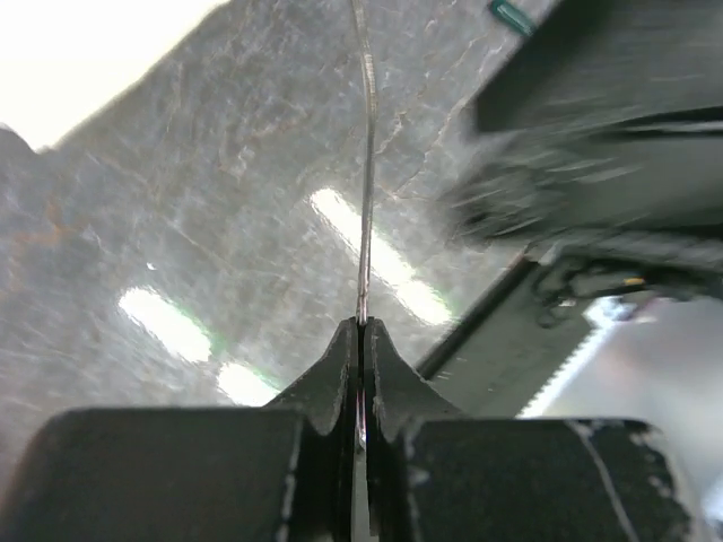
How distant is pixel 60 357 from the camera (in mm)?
336

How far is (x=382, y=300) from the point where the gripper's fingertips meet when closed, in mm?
265

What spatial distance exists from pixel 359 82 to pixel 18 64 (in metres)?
0.237

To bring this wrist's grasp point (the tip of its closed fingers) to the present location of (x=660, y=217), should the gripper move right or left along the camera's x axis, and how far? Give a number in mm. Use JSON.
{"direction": "right", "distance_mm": 58}

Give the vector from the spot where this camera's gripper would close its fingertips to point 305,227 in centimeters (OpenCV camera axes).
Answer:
(-5.2, -5.8, 23.1)

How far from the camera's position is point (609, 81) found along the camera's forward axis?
7.5 cm

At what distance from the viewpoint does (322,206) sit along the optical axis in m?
0.382

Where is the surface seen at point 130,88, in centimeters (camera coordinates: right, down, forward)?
(-17.5, -13.6, 32.3)

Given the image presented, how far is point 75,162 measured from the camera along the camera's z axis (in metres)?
0.320

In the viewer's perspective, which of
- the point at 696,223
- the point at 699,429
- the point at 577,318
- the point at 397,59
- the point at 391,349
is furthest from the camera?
the point at 699,429

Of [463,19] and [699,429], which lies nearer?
[463,19]

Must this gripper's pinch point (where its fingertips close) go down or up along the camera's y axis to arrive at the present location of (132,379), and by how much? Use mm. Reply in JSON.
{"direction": "down", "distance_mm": 68}

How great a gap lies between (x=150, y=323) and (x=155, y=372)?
4.1 centimetres

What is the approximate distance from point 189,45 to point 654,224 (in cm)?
35.1

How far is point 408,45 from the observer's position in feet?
1.259

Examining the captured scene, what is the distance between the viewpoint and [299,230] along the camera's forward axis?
1.244ft

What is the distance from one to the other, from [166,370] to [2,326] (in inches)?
4.64

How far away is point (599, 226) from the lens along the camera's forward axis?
0.089m

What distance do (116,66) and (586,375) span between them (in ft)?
1.760

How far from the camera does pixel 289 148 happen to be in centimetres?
36.6

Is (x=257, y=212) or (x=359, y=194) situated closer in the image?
(x=257, y=212)

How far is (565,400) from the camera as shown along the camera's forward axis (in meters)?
0.500

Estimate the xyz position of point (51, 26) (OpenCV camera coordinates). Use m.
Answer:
(-0.202, -0.158, 0.280)

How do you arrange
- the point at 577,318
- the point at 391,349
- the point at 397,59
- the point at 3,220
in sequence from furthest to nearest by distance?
the point at 577,318 > the point at 397,59 > the point at 3,220 > the point at 391,349

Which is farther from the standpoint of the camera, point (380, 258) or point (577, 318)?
point (577, 318)

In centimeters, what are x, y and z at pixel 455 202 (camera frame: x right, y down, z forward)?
(8.3, -6.7, 42.1)

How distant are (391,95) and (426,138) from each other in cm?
4.9
